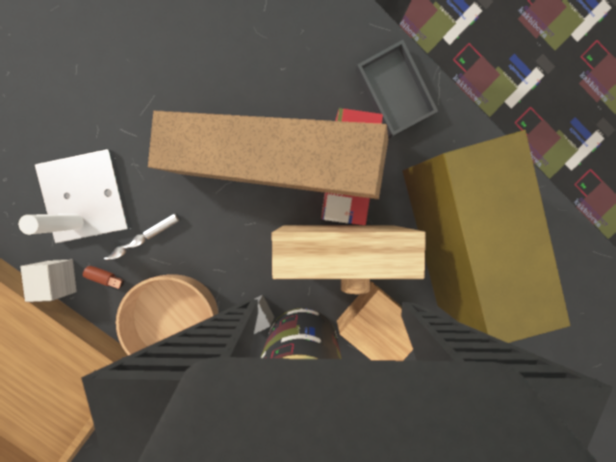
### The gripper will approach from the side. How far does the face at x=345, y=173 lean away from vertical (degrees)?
~74°

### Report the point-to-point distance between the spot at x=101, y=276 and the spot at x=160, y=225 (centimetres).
~8 cm

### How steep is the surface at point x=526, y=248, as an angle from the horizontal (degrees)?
~0°

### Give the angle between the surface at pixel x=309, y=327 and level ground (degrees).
~90°

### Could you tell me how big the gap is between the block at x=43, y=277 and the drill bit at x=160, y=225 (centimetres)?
~4 cm

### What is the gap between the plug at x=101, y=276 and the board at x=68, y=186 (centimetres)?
~3 cm

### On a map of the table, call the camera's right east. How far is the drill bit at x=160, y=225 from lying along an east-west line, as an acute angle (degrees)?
~30°

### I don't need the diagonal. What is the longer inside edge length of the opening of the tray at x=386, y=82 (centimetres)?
~7 cm

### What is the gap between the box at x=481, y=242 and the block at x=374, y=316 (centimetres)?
~3 cm

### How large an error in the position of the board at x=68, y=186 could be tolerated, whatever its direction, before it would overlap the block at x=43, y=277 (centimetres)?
~2 cm

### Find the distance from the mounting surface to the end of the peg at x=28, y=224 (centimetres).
~5 cm

